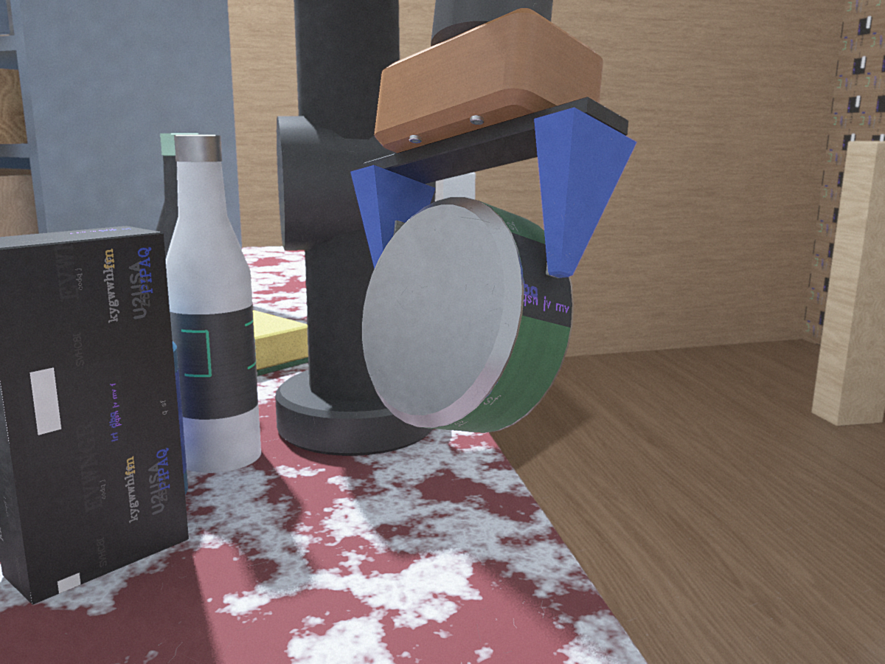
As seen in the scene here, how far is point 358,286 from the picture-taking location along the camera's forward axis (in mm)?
571

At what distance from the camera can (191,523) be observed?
0.478 metres

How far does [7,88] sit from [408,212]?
2.056ft

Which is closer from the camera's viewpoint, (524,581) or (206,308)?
(524,581)

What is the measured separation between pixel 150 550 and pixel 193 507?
0.059 m

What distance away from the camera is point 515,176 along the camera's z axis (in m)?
3.613

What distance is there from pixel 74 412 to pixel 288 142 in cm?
23.6

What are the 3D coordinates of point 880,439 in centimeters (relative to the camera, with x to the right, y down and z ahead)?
(163.1, 40.0, 289.1)

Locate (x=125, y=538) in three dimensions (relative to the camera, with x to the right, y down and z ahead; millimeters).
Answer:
(-175, 114, 427)

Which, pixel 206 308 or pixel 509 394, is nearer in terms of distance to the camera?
pixel 509 394

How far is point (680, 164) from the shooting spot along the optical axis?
382.6 cm

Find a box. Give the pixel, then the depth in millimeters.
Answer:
[86,408], 398 millimeters

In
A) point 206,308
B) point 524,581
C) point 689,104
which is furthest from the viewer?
point 689,104

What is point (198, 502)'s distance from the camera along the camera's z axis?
50.5cm

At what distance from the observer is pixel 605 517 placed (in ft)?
7.513

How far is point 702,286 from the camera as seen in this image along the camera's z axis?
403.3cm

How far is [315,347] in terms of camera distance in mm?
596

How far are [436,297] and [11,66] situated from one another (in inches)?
36.28
